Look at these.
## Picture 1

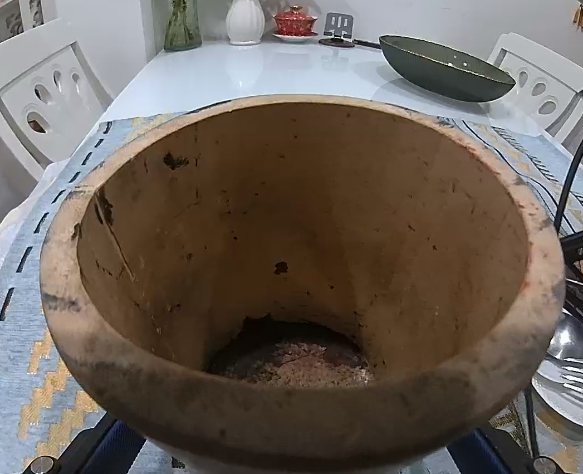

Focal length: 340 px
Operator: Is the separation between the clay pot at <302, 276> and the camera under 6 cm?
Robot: Nope.
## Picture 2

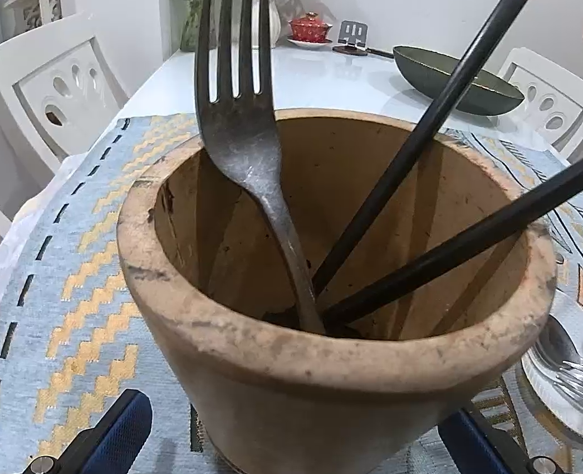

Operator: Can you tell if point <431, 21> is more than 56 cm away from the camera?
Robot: Yep.
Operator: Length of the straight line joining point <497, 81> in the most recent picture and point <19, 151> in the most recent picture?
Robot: About 85.4 cm.
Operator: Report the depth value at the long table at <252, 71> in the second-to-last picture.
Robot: About 56.3 cm.
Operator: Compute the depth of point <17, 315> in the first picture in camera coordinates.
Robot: About 16.4 cm.
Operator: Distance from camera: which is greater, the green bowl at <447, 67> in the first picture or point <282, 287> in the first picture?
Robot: The green bowl at <447, 67> in the first picture.
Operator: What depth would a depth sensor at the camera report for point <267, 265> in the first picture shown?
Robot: About 12.8 cm.
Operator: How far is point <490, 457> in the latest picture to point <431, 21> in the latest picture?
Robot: About 109.2 cm.
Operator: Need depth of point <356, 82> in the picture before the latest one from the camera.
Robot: About 53.6 cm.
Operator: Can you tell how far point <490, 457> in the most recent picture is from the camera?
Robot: About 6.4 cm.
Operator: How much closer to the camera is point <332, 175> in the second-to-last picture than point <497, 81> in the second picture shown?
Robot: 48.8 cm.
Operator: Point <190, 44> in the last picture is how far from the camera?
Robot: About 74.5 cm.
